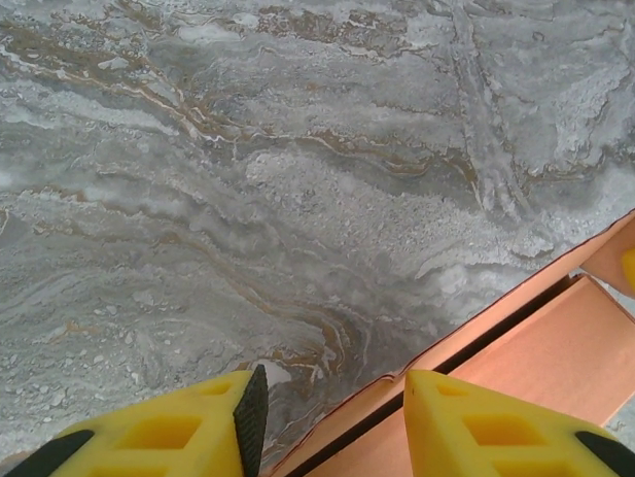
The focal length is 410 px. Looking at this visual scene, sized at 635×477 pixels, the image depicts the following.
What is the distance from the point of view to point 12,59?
22.8 cm

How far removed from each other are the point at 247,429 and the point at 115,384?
5.87 inches

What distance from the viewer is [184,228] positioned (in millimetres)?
226

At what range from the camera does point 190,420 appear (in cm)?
7.1

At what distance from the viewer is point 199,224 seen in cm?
22.9

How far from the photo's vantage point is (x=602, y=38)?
0.39m

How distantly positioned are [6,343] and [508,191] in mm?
320

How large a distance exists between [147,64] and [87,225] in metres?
0.11

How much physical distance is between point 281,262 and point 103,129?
126 mm

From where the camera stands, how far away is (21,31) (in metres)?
0.23

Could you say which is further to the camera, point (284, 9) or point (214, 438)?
point (284, 9)

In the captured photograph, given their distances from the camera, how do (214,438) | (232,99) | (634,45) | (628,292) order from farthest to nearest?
(634,45)
(232,99)
(628,292)
(214,438)

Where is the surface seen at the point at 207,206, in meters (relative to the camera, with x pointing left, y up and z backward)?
(0.063, 0.018, -0.234)

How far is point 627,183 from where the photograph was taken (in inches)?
13.28

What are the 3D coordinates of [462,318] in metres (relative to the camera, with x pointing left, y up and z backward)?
(-0.093, -0.051, -0.256)

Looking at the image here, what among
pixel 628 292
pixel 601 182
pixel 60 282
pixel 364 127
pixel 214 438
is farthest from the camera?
pixel 601 182

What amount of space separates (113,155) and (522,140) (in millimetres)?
294

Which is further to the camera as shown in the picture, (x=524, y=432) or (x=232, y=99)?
(x=232, y=99)

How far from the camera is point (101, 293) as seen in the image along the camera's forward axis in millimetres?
205

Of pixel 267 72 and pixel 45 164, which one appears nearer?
pixel 45 164

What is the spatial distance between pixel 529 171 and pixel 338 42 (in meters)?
0.18

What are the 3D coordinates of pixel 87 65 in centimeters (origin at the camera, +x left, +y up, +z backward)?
(13.5, 10.2, -23.9)

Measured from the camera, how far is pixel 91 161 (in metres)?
0.22
